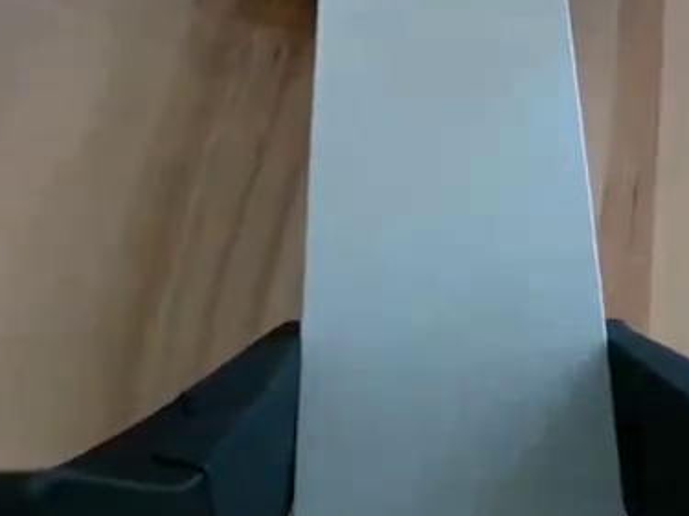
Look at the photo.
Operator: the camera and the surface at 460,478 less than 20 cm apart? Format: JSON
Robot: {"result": true}
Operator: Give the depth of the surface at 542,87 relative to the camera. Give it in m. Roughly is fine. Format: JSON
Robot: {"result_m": 0.11}
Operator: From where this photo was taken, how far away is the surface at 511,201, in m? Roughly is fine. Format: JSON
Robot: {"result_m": 0.10}
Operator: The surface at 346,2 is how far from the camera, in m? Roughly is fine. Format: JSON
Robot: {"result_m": 0.12}
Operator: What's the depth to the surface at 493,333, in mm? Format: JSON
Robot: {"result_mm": 93}
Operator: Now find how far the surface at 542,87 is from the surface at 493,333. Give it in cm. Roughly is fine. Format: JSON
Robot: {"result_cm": 5}
